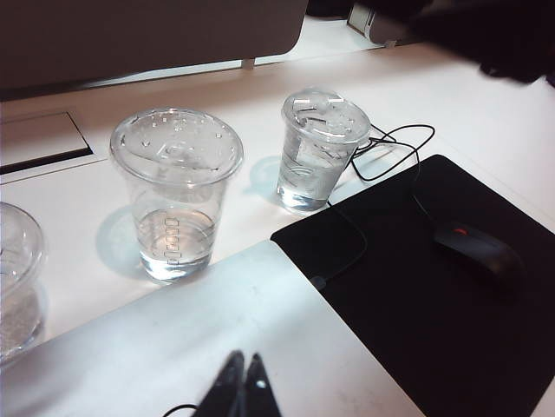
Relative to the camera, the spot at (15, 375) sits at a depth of twenty-eight centimetres.
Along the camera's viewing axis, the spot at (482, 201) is fifty-eight centimetres out.
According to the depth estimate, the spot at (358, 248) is forty-six centimetres from the camera.
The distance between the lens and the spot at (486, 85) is ninety-two centimetres.
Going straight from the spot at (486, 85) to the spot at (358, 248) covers sixty-nine centimetres.
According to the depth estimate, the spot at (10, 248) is twenty-five centimetres from the camera.
